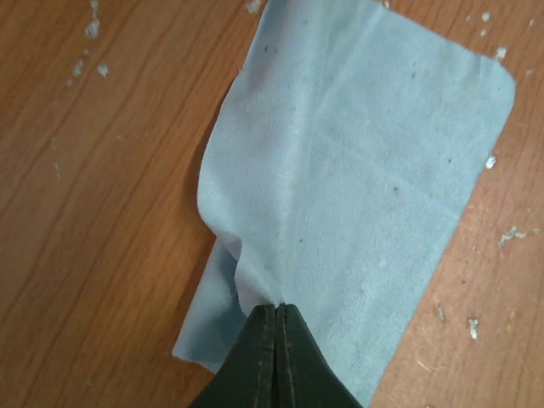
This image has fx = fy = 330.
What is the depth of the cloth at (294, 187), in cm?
11.0
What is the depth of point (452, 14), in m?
0.12
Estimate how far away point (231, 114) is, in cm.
11.5
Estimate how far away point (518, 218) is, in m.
0.11
